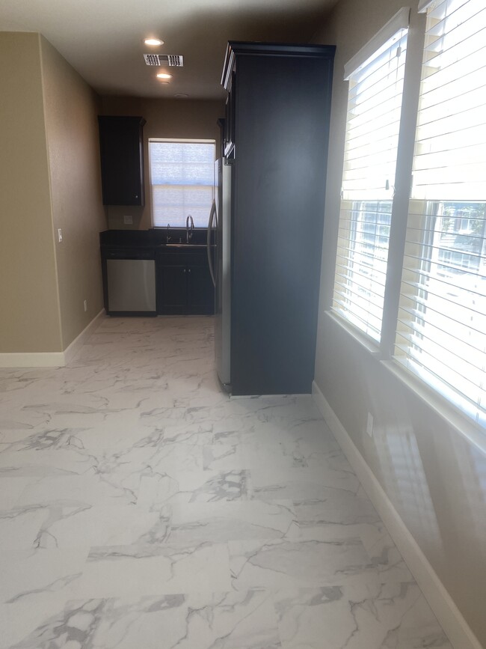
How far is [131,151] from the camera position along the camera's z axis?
18.5 ft

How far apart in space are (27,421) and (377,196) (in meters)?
2.55

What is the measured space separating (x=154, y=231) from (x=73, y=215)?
1.71 meters

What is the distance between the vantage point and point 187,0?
296 centimetres

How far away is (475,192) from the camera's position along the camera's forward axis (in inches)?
59.4

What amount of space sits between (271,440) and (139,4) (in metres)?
2.90

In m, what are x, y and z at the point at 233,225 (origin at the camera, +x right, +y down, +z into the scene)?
(-0.06, -0.67, 3.19)

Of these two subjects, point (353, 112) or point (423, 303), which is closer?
point (423, 303)

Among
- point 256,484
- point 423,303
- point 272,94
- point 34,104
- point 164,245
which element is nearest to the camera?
point 423,303

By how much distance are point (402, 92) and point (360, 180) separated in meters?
0.63

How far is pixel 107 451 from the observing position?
274 centimetres

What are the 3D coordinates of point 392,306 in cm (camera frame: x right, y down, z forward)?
(66, -8, 209)

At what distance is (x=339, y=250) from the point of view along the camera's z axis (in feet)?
9.55

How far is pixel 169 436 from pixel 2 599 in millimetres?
1318

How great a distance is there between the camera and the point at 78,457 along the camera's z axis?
2.66 meters

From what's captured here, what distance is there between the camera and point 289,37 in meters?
3.65

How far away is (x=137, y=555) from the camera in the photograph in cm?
193

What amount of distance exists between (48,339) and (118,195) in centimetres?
240

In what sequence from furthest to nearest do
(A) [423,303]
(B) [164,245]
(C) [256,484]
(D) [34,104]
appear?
(B) [164,245]
(D) [34,104]
(C) [256,484]
(A) [423,303]

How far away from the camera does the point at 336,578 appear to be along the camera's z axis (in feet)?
6.01

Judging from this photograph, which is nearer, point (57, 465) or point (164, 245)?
point (57, 465)

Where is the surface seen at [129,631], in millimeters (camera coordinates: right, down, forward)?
(-382, 1035, 1595)
